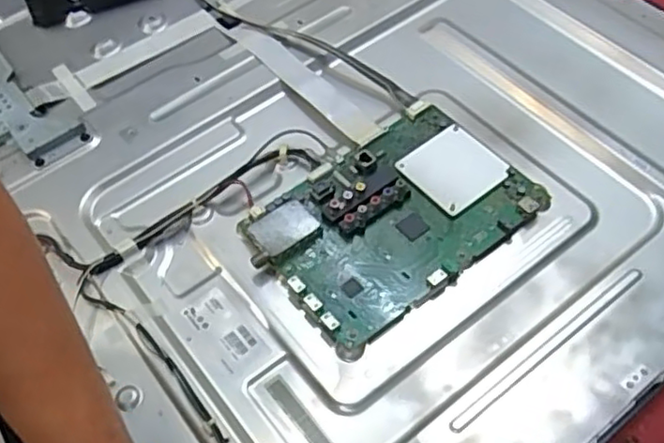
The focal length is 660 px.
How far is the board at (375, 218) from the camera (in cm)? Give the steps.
Opposite edges: (290, 300), (485, 147)
Actual size ~ 20.9 cm
Size in pixels = sqrt((485 - 290)**2 + (300 - 147)**2) = 248 px
Distance = focal length * actual size / size in pixels = 660 * 20.9 / 248 = 55.6 cm
